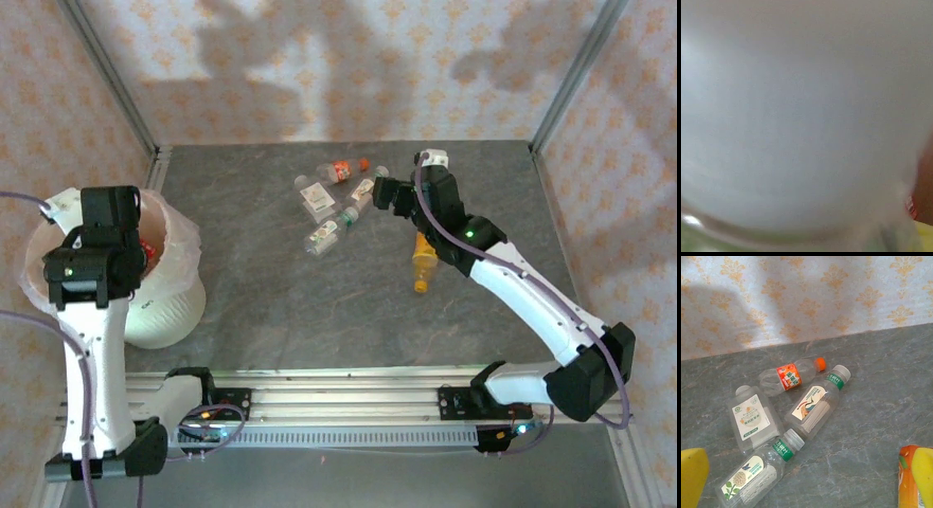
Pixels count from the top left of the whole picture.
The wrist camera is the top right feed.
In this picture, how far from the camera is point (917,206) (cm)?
33.7 cm
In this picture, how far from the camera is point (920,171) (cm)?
31.7 cm
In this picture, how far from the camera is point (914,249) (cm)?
7.5 cm
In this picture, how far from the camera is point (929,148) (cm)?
29.5 cm
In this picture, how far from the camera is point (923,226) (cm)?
8.8 cm
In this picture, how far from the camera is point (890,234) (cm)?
8.2 cm
